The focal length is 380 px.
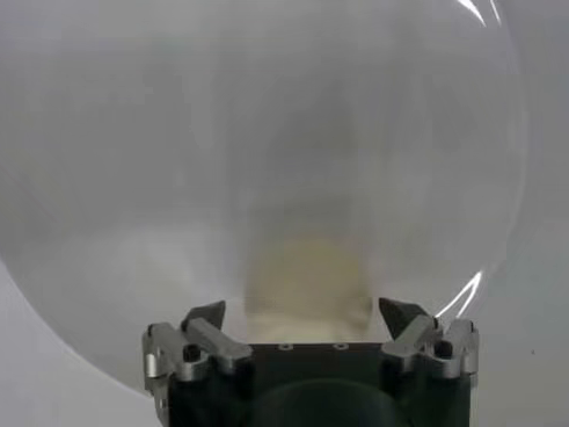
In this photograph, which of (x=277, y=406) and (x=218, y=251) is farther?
(x=218, y=251)

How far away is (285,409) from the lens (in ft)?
0.408

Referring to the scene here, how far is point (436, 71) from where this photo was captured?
0.234 m

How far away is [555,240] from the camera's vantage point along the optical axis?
271 millimetres

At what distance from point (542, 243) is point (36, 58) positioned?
0.339m

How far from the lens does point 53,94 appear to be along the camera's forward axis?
208 millimetres

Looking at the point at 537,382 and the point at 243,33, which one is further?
the point at 537,382

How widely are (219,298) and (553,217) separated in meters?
0.239

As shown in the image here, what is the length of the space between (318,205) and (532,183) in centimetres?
15.3

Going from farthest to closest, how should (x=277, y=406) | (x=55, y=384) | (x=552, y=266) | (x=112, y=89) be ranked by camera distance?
(x=552, y=266)
(x=55, y=384)
(x=112, y=89)
(x=277, y=406)

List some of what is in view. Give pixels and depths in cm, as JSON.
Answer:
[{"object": "baozi", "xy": [307, 280], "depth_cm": 24.6}]

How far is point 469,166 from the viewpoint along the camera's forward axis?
243 mm

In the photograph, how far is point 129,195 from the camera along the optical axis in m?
0.225

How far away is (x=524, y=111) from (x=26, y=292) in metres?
0.316

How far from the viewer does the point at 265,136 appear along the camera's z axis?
9.13 inches

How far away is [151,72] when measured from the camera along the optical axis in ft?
0.716

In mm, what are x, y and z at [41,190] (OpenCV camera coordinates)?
(-136, -13, 213)

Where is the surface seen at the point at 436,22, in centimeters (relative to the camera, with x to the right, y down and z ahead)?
(9.1, -11.4, 22.8)
